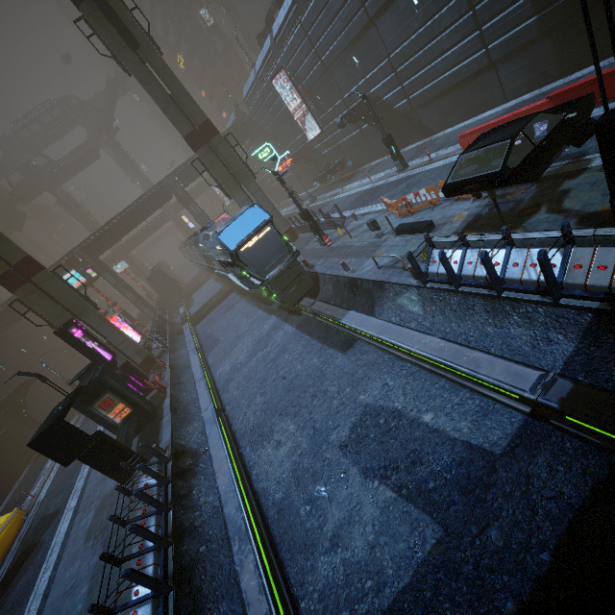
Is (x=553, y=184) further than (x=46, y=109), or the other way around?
(x=46, y=109)

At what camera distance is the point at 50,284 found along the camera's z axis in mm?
18672

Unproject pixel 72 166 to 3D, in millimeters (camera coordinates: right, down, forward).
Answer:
(-47085, -28213, 61625)

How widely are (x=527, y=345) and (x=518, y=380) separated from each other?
1.34 m

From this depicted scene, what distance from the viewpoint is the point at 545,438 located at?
570 cm

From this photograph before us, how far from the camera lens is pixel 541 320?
671 centimetres

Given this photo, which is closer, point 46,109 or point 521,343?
point 521,343

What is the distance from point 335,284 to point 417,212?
4952 mm

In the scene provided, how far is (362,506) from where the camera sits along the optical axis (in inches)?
270

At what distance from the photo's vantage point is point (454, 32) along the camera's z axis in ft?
55.7

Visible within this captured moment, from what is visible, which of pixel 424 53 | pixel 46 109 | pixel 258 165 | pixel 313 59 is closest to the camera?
pixel 424 53

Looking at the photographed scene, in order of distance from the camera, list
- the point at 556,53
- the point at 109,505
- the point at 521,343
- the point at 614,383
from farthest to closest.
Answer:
the point at 556,53
the point at 109,505
the point at 521,343
the point at 614,383

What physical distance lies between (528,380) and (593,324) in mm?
1622

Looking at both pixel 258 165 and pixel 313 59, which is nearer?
pixel 313 59

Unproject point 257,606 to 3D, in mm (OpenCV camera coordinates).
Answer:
(-973, 5772, 5930)

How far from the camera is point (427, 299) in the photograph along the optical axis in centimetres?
966

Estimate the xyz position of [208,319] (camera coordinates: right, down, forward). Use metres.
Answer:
(-9.16, 1.11, 28.31)

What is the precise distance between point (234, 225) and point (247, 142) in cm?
3750

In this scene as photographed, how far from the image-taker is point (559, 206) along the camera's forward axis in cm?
846

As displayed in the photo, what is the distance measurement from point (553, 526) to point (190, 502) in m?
9.32

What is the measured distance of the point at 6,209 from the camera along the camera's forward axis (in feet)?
191

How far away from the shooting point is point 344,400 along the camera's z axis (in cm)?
967

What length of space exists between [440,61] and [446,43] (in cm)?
91
